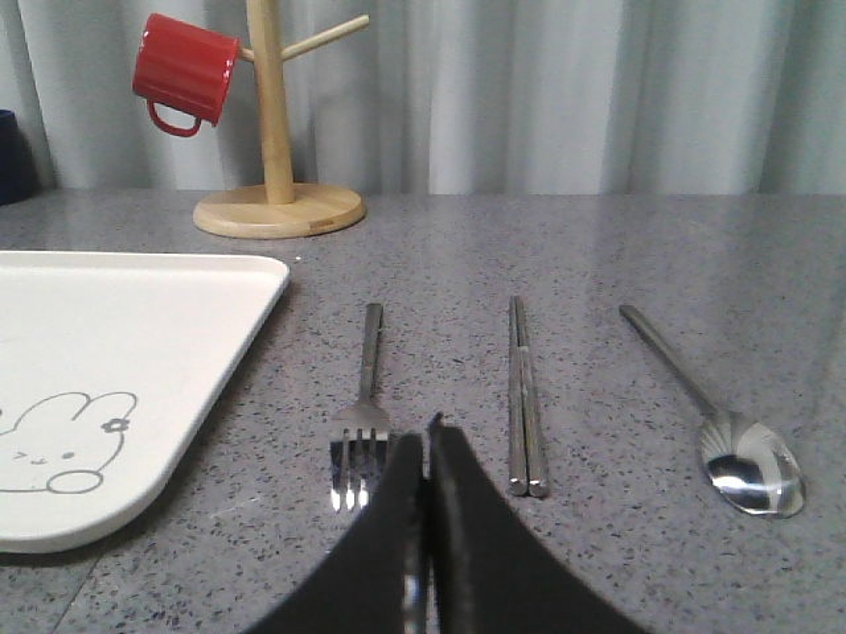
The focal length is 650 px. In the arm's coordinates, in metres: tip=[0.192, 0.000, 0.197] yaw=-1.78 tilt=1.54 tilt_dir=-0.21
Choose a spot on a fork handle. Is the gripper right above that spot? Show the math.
Fork handle: pixel (374, 309)
Where the gripper would land: below the picture
Offset right in the picture ≈ -0.035 m
Offset up in the picture ≈ 0.271 m
Picture right, in the arm's axes = (cos(yaw), sin(yaw)) = (cos(-1.78), sin(-1.78)) = (-0.208, -0.978)
Picture up, in the arm's axes = (-sin(yaw), cos(yaw)) = (0.978, -0.208)
Move = offset right * picture right + offset up * picture up = -0.035 * (-0.208, -0.978) + 0.271 * (0.978, -0.208) = (0.272, -0.022) m
Goal = tip + move = (0.192, 0.000) + (0.272, -0.022) = (0.464, -0.022) m
Distance to move = sqrt(0.272^2 + (-0.022)^2) = 0.273 m
Lined up (within 0.02 m)? 0.273 >= 0.02, so no
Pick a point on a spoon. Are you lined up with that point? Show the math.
Spoon: pixel (750, 465)
Where the gripper would land: below the picture
Offset right in the picture ≈ 0.121 m
Offset up in the picture ≈ 0.116 m
Picture right, in the arm's axes = (cos(yaw), sin(yaw)) = (cos(-1.78), sin(-1.78)) = (-0.208, -0.978)
Picture up, in the arm's axes = (-sin(yaw), cos(yaw)) = (0.978, -0.208)
Move = offset right * picture right + offset up * picture up = 0.121 * (-0.208, -0.978) + 0.116 * (0.978, -0.208) = (0.088, -0.142) m
Goal = tip + move = (0.192, 0.000) + (0.088, -0.142) = (0.280, -0.142) m
Distance to move = sqrt(0.088^2 + (-0.142)^2) = 0.167 m
Lined up (within 0.02 m)? 0.167 >= 0.02, so no
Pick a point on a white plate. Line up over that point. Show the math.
White plate: pixel (122, 344)
Where the gripper would land: below the picture
Offset right in the picture ≈ -0.170 m
Offset up in the picture ≈ 0.226 m
Picture right, in the arm's axes = (cos(yaw), sin(yaw)) = (cos(-1.78), sin(-1.78)) = (-0.208, -0.978)
Picture up, in the arm's axes = (-sin(yaw), cos(yaw)) = (0.978, -0.208)
Move = offset right * picture right + offset up * picture up = -0.170 * (-0.208, -0.978) + 0.226 * (0.978, -0.208) = (0.256, 0.119) m
Goal = tip + move = (0.192, 0.000) + (0.256, 0.119) = (0.448, 0.119) m
Distance to move = sqrt(0.256^2 + 0.119^2) = 0.282 m
Already lined up (within 0.02 m)? 0.282 >= 0.02, so no
